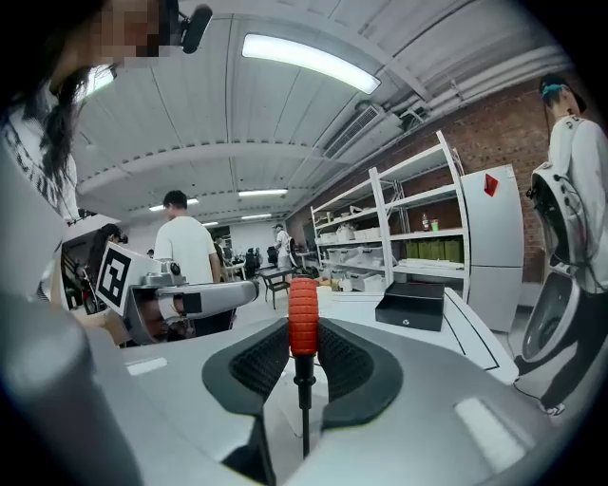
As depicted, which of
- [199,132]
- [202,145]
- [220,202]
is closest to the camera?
[199,132]

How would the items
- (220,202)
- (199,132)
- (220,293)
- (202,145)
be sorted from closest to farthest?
1. (220,293)
2. (199,132)
3. (202,145)
4. (220,202)

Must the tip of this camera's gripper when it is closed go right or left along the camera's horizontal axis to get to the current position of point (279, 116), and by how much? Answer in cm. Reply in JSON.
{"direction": "left", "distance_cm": 32.0}

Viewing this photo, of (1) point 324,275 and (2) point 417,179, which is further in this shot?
(1) point 324,275

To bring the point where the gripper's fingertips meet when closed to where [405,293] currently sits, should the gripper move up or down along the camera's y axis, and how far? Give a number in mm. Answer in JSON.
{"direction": "down", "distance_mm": 150}

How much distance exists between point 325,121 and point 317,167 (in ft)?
4.947

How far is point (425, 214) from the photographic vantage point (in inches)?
52.44

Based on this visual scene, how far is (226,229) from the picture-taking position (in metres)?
5.310

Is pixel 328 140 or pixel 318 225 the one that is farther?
pixel 318 225

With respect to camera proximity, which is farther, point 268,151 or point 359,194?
point 359,194

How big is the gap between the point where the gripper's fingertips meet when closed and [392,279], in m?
2.135

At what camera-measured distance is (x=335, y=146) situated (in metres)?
2.177

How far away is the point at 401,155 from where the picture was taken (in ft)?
6.099

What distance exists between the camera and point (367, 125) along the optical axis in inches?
61.73

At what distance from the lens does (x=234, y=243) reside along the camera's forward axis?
16.881ft

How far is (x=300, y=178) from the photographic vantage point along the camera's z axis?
3800mm

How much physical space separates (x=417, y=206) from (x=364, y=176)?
4.422 feet

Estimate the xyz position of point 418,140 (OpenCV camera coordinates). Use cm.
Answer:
(173.3, -160.0, 151.8)

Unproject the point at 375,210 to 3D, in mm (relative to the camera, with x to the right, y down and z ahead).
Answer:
(1023, -506, 1873)

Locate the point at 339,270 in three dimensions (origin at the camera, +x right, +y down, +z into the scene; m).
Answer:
(0.731, 0.486, 2.823)

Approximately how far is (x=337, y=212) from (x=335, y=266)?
149.8cm

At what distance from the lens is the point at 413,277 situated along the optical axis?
1.923 meters

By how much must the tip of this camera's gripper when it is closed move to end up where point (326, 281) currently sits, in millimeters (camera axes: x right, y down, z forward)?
(509, 723, 2958)

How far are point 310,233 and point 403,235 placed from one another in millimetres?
3154

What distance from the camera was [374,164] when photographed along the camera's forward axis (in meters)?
2.392

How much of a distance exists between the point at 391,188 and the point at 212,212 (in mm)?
5582

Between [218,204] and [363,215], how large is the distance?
4412mm
